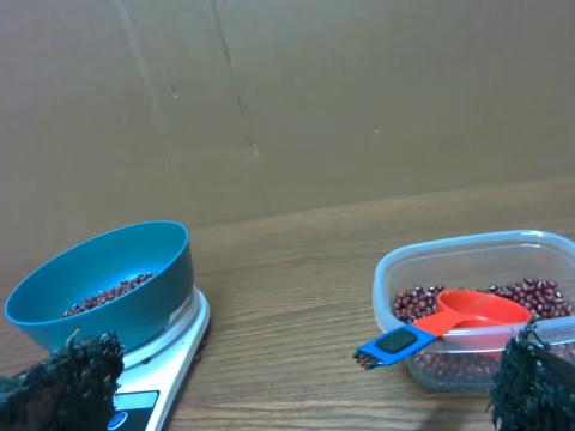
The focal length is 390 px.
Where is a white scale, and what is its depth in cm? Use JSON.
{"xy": [157, 364], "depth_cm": 34.8}
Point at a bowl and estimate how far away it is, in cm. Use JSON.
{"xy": [144, 247], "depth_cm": 44.5}
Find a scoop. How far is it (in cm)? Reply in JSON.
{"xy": [472, 309], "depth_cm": 28.2}
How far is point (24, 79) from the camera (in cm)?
61.3
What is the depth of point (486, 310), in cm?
28.0
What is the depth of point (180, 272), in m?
0.356
